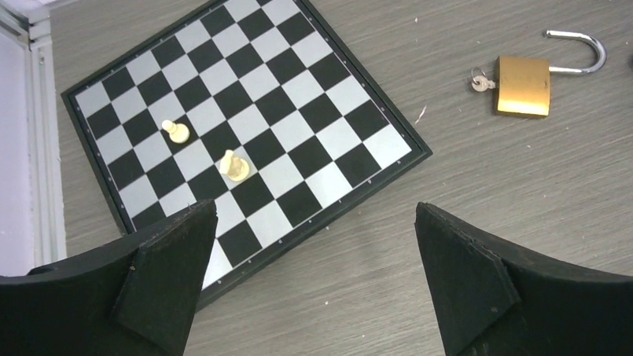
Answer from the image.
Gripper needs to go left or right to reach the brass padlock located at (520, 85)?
right

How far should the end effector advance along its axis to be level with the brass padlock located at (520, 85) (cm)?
about 21 cm

